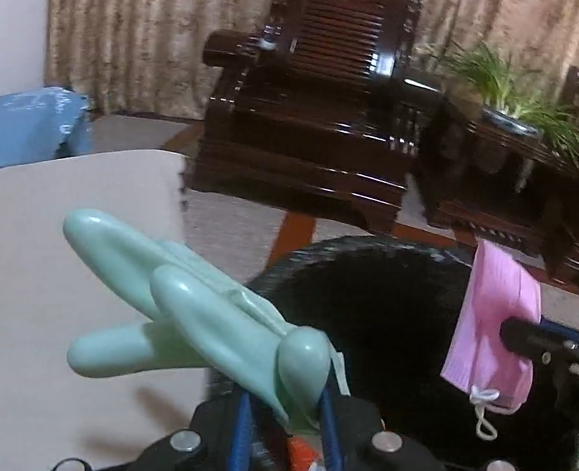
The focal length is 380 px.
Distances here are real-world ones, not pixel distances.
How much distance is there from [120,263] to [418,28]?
2046 mm

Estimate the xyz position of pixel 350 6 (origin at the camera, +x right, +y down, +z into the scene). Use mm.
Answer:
(294, -1124, 1584)

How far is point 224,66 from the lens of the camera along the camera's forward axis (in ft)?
4.156

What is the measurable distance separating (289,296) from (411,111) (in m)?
1.149

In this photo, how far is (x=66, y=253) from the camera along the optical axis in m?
0.348

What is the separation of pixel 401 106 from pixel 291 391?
1330 mm

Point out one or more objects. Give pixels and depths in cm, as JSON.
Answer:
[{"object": "black trash bin", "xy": [406, 319], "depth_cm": 41.0}, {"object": "pale green rubber glove", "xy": [185, 313], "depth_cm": 9.1}, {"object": "table", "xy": [7, 245], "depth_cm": 34.1}]

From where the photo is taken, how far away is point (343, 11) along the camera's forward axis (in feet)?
5.237

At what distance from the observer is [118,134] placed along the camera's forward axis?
6.245ft

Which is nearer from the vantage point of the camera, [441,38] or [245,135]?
[245,135]

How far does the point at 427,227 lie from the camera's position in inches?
61.03

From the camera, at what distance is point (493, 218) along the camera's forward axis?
1.529 m

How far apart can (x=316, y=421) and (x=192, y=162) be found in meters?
1.670

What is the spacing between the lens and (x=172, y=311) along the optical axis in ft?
0.299

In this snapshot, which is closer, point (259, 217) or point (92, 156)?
point (92, 156)

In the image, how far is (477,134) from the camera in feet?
4.388

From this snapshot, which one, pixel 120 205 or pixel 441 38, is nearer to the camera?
pixel 120 205

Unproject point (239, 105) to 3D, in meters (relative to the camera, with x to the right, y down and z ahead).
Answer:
(-0.180, -0.477, 1.319)
